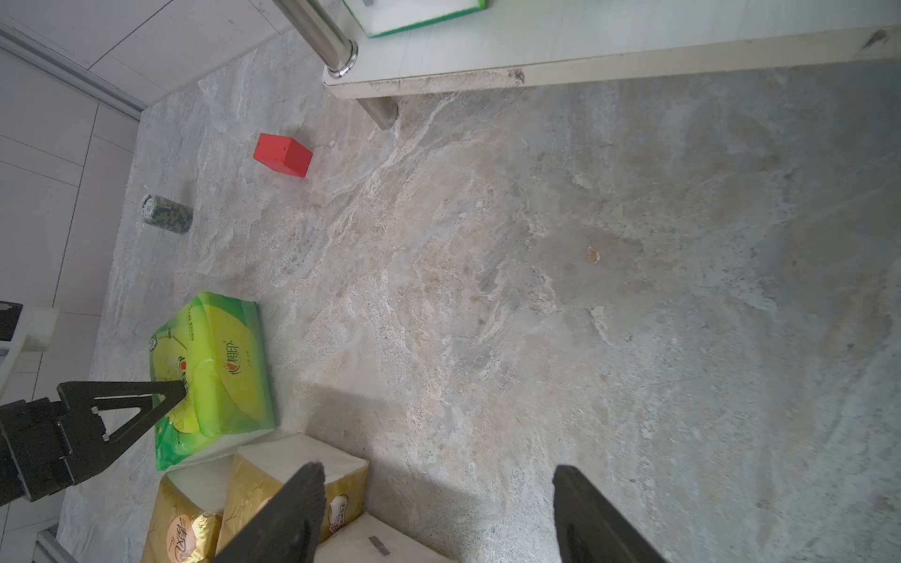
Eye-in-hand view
Q1. I'd like the distance from the camera to the small red block. A rough figure will do.
A1. 345 millimetres

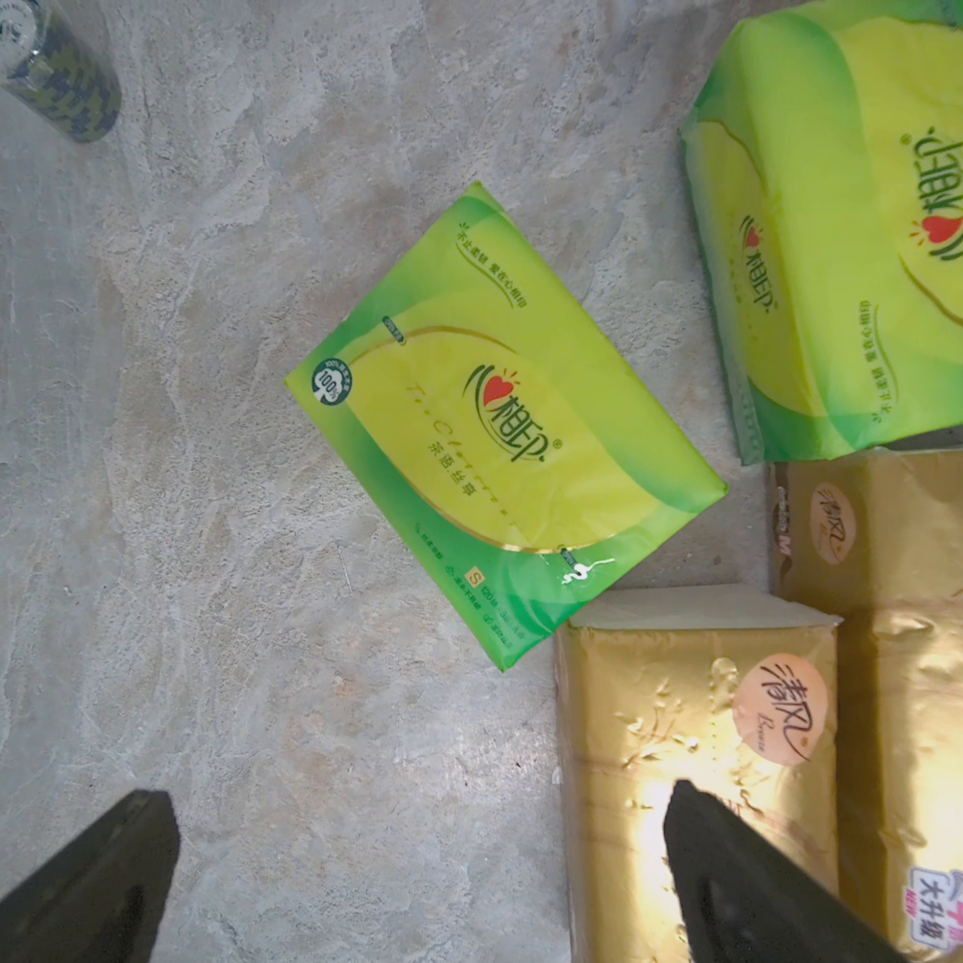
Q2. I'd like the distance from the camera to the green pack located at (483, 409). A rough figure will do.
A2. 180 millimetres

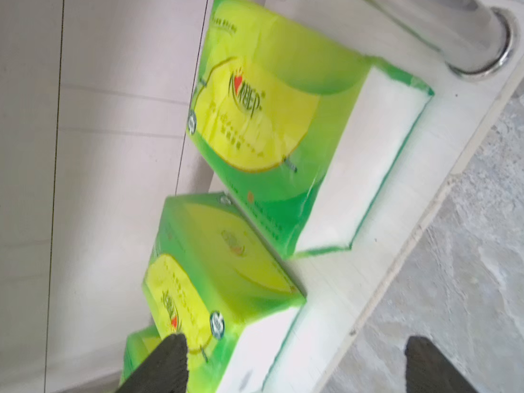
Q3. I'd like the distance from the camera to the green pack located at (303, 116). A rough figure will do.
A3. 149 millimetres

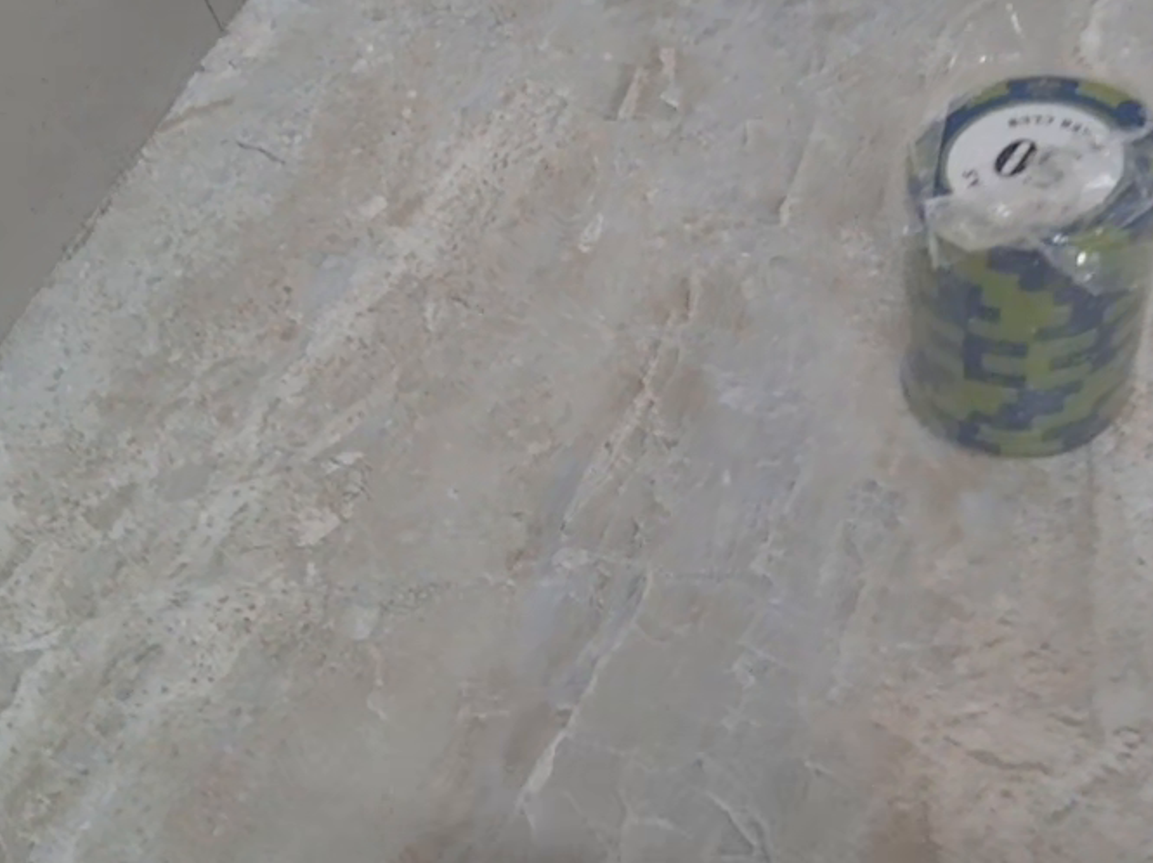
Q4. I'd like the distance from the camera to the small camouflage-patterned cylinder. A rough figure will do.
A4. 171 millimetres

